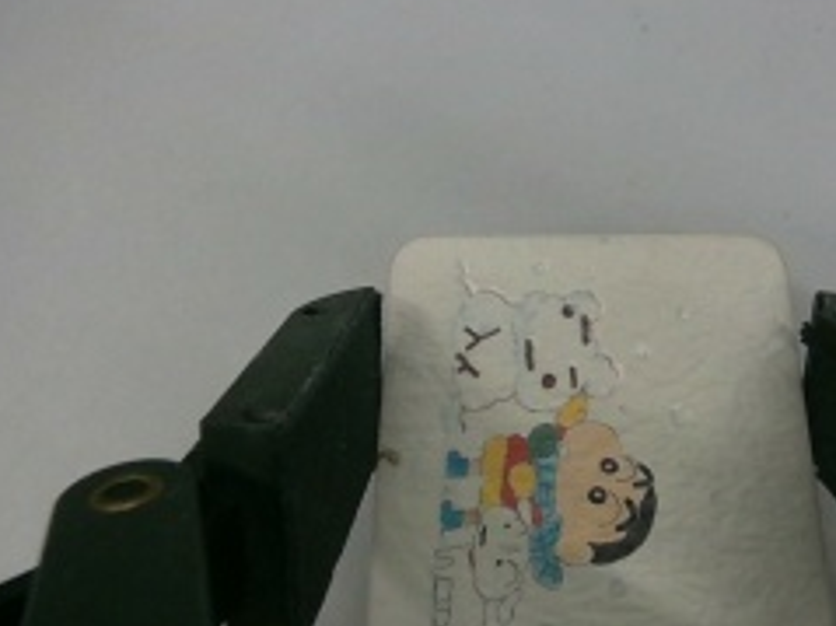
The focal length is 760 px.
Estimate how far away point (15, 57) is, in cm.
16.8
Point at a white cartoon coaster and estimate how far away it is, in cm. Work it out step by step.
Position in the image: (596, 533)
Endpoints: (383, 452), (806, 452)
Apparent size = 806 - 383 = 423 px
Real size ≈ 4.8 cm
Depth = focal length * real size / apparent size = 760 * 4.8 / 423 = 8.6 cm
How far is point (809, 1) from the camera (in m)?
0.16
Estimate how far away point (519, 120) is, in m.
0.15
